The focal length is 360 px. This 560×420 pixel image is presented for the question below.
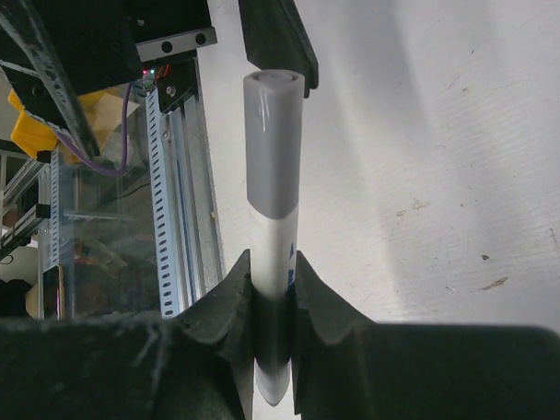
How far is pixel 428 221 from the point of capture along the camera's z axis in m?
0.24

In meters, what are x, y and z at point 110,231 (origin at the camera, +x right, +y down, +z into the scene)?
(-0.270, 0.034, 0.564)

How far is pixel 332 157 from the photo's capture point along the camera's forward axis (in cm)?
29.8

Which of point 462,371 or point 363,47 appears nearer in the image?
point 462,371

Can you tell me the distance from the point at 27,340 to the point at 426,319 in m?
0.24

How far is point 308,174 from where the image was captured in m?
0.31

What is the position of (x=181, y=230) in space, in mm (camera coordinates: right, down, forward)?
(-116, 25, 423)

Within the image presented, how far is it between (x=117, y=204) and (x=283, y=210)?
21.22 inches

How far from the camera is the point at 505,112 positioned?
221mm

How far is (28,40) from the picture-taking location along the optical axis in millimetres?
124

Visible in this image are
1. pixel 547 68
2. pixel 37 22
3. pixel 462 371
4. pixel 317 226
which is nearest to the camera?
pixel 462 371

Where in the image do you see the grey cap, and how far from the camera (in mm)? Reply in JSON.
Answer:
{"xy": [274, 145], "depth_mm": 74}

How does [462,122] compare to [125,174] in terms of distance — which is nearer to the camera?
[462,122]

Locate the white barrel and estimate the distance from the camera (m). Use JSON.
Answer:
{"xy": [274, 260], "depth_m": 0.093}

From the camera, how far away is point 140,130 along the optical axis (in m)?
0.52

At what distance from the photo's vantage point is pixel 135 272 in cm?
49.7

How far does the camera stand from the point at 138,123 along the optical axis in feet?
1.73

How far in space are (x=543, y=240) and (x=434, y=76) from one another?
0.13 meters

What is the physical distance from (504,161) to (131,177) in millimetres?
481
